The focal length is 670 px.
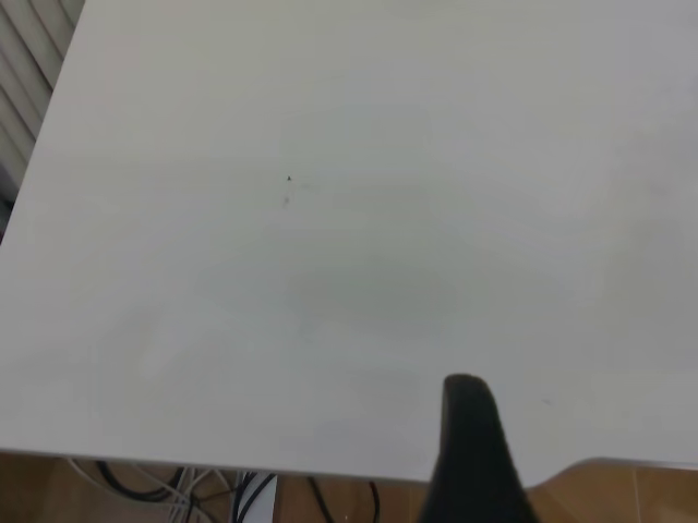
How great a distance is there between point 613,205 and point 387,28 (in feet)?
0.87

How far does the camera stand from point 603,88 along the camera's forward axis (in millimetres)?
599

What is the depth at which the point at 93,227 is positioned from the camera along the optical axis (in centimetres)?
54.0

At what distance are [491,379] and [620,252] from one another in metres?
0.15

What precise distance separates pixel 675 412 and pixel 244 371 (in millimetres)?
305

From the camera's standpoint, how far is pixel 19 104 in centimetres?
106.5

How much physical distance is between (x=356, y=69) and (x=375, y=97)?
3.7cm

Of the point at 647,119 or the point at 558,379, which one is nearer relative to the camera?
the point at 558,379

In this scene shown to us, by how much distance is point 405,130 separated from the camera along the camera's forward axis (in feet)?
1.91

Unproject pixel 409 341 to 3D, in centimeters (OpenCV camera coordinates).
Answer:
(3.9, 5.4, 49.5)

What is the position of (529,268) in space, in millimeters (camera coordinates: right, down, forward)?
(135, -1, 521)

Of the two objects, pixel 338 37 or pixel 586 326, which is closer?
pixel 586 326

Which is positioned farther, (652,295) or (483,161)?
(483,161)

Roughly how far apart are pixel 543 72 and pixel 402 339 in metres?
0.29

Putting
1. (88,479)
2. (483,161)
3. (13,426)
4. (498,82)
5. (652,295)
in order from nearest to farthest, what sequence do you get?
(13,426)
(652,295)
(483,161)
(498,82)
(88,479)

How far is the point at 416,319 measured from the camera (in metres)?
0.50

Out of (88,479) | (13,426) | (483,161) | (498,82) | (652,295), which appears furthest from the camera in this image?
(88,479)

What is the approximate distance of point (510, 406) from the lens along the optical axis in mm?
473

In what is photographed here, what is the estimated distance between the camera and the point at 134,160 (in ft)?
1.86

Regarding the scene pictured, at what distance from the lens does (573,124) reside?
0.58m

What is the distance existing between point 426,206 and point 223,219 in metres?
0.17

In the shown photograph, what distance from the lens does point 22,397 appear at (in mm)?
479

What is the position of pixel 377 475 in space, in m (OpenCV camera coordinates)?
(0.015, 0.140, 0.454)
